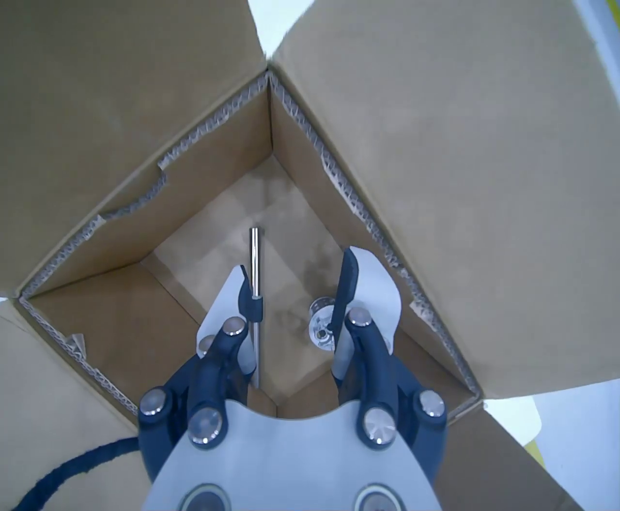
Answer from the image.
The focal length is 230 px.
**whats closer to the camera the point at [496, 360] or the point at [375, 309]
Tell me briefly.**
The point at [375, 309], by the look of it.

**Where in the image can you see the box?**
[208, 164]

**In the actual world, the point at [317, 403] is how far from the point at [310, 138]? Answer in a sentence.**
They're about 12.3 in apart.

